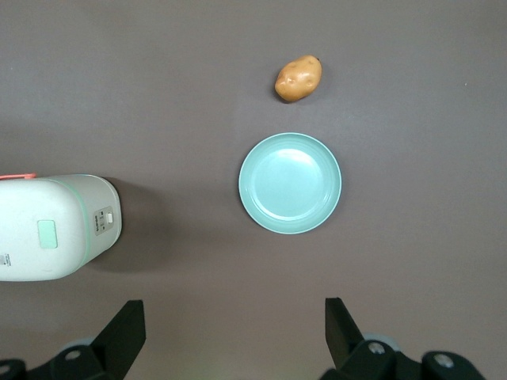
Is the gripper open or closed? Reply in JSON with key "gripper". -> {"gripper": "open"}
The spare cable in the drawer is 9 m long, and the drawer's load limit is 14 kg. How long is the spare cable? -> 9 m
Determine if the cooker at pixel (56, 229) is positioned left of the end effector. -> yes
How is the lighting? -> The lighting is soft and fairly even, with gentle shadows.
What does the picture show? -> A turquoise plate, a potato and a white appliance with mint-green trim lie on a plain grey-brown surface, with black gripper fingers at the bottom edge.
